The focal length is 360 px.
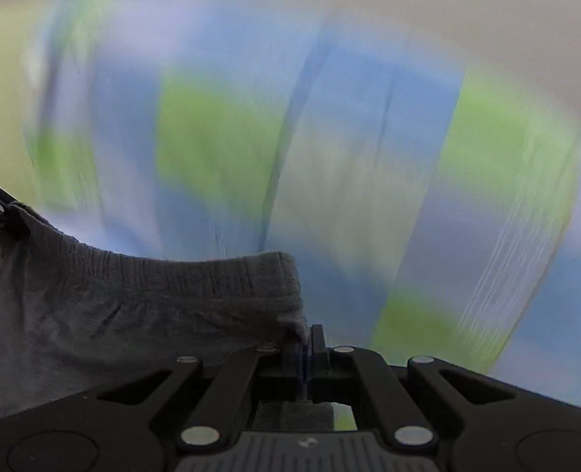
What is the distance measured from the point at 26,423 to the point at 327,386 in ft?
0.247

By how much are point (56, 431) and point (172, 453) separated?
2.3cm

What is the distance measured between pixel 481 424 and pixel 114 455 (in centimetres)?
6.5

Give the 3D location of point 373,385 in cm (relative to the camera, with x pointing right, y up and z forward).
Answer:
(1.8, -3.4, 7.6)

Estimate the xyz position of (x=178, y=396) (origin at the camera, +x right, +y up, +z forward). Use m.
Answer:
(-0.025, -0.035, 0.072)

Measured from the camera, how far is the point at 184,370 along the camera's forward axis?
0.082 m

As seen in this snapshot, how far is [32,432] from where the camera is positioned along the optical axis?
0.049 meters

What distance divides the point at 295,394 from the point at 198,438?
43 millimetres

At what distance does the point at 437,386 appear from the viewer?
0.071 meters

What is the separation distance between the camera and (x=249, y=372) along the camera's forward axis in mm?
85

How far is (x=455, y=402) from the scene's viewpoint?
0.062 meters

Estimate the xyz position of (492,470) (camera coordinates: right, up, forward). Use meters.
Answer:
(0.031, -0.037, 0.042)

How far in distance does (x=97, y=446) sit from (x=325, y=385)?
6.1cm

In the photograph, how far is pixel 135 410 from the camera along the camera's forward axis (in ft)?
0.200

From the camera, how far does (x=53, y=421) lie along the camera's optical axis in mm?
53

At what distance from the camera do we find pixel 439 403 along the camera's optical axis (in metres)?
0.066

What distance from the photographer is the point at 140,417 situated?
0.059m
